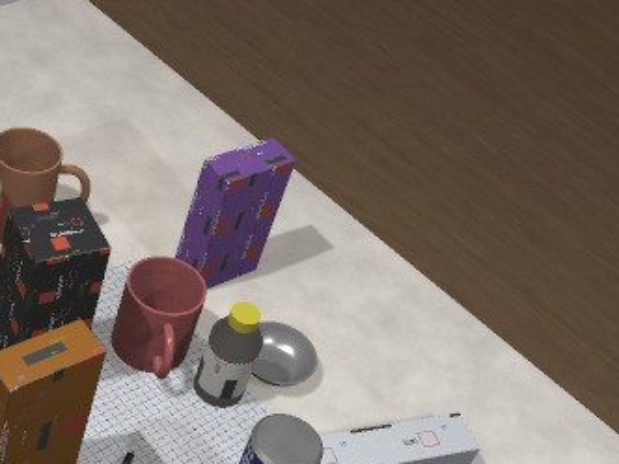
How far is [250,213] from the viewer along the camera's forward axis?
1.306 metres

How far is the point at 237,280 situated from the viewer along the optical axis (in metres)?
1.382

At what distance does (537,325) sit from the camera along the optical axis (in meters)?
2.853

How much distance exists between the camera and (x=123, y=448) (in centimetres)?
117.1

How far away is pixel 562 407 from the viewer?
4.545ft

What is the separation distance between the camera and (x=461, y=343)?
1.413m

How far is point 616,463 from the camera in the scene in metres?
1.347

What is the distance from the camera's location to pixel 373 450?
1.211 meters
